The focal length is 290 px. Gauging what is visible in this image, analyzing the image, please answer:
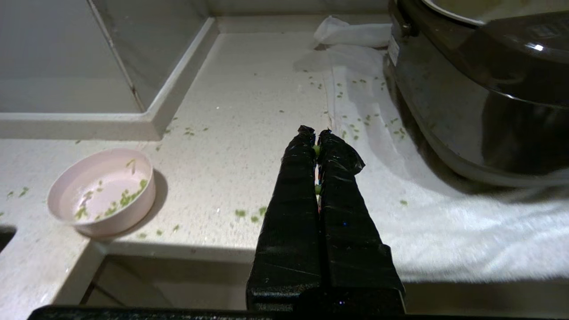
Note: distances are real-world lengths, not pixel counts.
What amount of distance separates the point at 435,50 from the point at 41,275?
19.85 inches

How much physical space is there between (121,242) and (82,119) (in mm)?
225

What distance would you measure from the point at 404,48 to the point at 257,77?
29.1 cm

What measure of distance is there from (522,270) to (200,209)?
0.367m

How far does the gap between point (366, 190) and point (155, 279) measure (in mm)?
354

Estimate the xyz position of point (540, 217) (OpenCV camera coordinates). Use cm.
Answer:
(28.9, 6.0, 33.2)

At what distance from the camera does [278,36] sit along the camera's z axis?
71.9 cm

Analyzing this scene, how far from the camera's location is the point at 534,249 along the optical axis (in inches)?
12.29

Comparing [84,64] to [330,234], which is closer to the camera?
[330,234]

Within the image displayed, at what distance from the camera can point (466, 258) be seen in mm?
310

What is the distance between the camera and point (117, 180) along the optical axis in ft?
1.272

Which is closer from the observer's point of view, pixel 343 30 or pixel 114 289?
pixel 114 289

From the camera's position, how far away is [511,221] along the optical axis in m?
0.333

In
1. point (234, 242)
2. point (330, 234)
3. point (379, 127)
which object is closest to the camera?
point (330, 234)

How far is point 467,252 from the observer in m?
0.313

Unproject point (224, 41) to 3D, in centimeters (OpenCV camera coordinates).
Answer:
(-15.4, -30.1, 71.0)

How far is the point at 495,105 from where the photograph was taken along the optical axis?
27.0cm

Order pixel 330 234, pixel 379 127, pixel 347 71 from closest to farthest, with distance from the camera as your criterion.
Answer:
pixel 330 234, pixel 379 127, pixel 347 71

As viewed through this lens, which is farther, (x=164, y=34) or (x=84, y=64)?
(x=164, y=34)

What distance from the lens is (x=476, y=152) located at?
0.311m

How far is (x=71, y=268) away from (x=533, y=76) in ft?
1.618

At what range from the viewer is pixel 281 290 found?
6.8cm

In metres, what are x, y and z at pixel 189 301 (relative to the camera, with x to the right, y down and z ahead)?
(-0.176, 0.247, 0.523)
